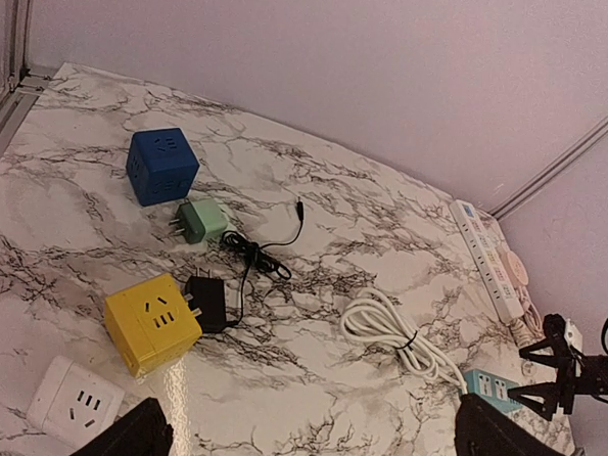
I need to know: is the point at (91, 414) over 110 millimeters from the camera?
Yes.
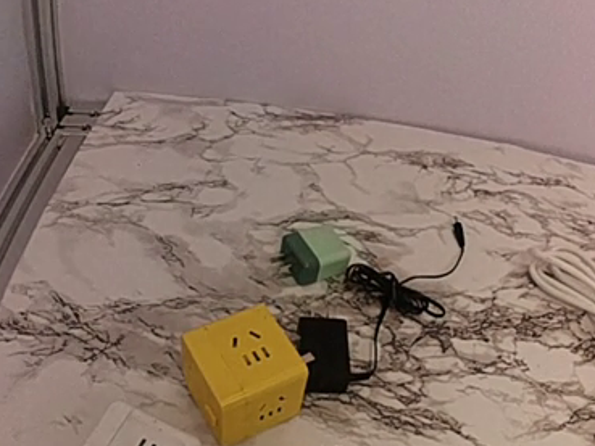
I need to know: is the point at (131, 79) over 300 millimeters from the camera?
Yes.
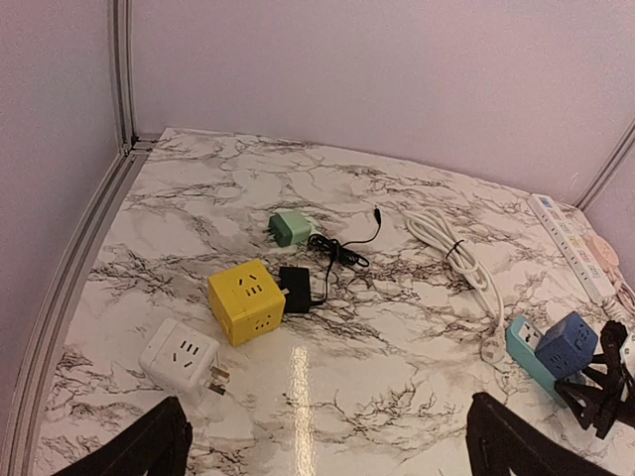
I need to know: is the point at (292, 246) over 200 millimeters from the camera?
Yes.
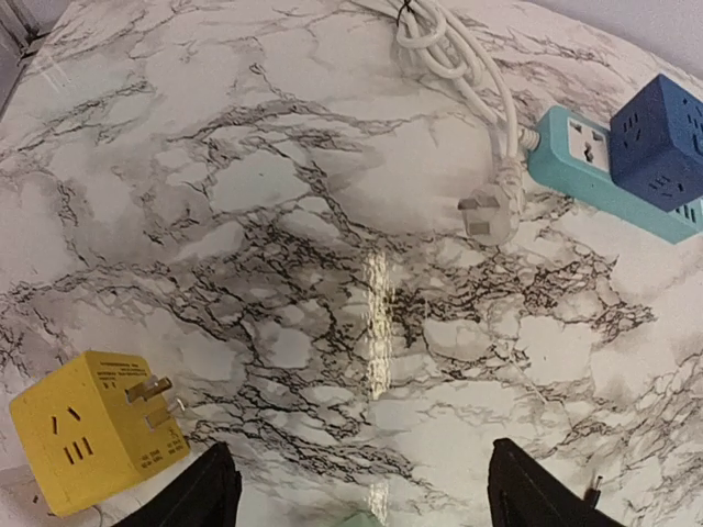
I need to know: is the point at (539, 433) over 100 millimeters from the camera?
Yes.
